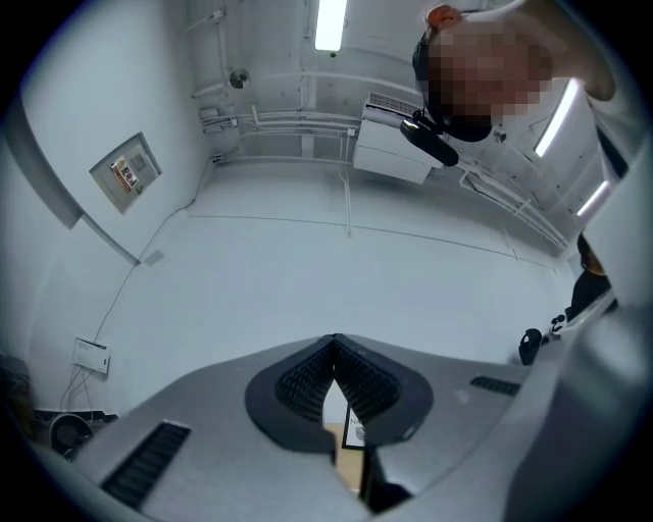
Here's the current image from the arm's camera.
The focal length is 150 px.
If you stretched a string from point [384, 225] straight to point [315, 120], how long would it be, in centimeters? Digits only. 132.9
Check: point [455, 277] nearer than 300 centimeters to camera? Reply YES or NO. YES
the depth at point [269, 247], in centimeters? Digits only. 113.5
